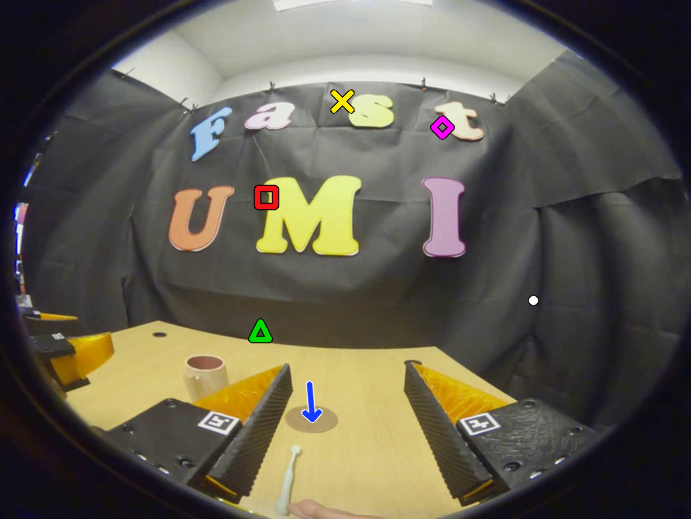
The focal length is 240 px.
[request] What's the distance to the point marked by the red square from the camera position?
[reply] approx. 32.1 inches
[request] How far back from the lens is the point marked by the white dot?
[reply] approx. 25.3 inches
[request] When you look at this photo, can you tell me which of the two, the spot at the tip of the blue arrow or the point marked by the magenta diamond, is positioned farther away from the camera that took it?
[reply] the point marked by the magenta diamond
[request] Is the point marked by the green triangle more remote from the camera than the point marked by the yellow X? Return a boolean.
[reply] false
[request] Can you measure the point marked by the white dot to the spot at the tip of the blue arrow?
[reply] approx. 33.6 inches
